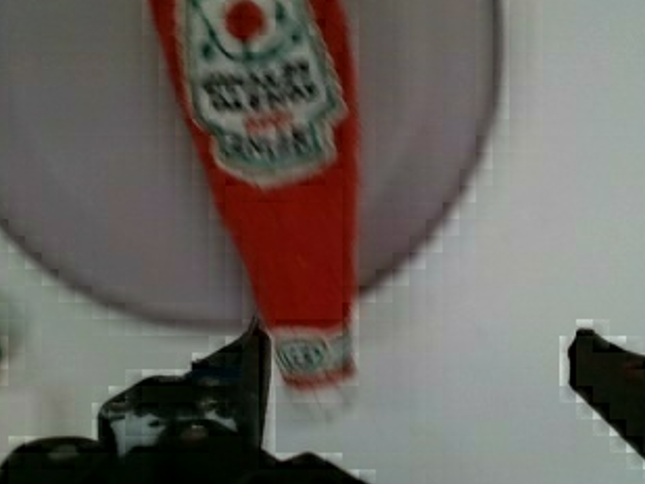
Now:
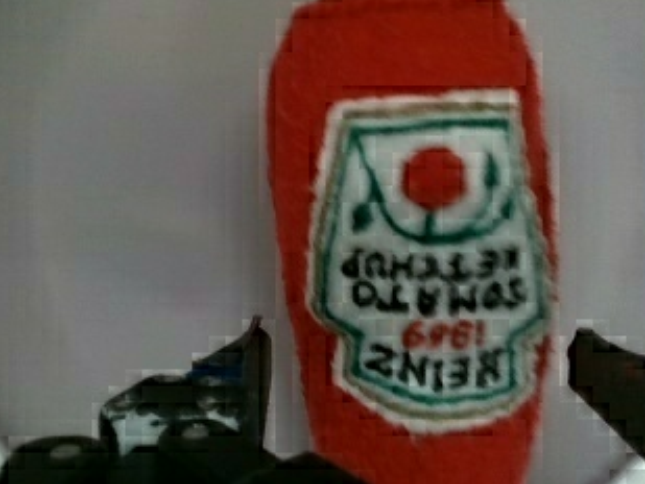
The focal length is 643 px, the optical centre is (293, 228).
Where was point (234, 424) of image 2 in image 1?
on the gripper
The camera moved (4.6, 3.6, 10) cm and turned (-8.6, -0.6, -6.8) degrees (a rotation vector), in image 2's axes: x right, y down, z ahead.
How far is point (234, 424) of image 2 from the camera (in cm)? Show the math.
Same point in image 1: it moves with the camera, so can't triangulate
Estimated depth ≈ 11.0 cm
